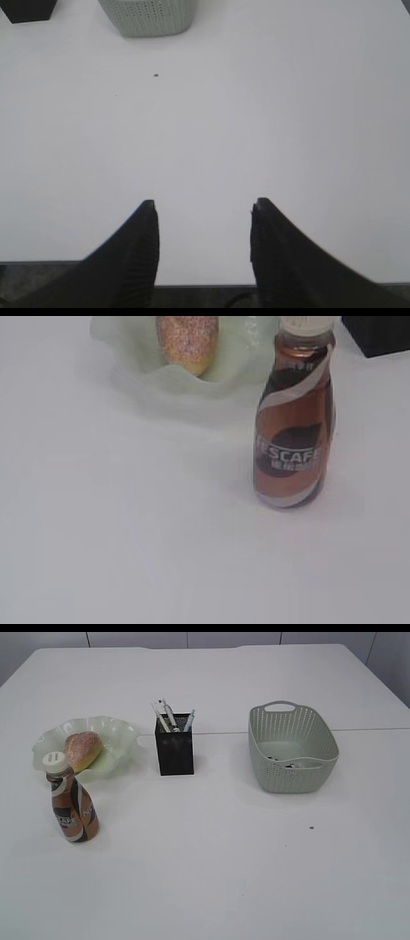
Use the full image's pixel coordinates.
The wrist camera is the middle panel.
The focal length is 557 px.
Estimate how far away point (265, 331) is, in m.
0.589
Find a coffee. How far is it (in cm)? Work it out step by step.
Location: (295, 423)
Opposite edges: (261, 401), (335, 405)
Span in pixels = √((335 - 261)² + (405 - 401)²) = 74 px
Physical span ≈ 5.0 cm
Distance from the camera = focal length × physical span / span in pixels = 557 × 5.0 / 74 = 37.6 cm
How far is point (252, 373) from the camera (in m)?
0.547
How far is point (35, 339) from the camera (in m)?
0.620
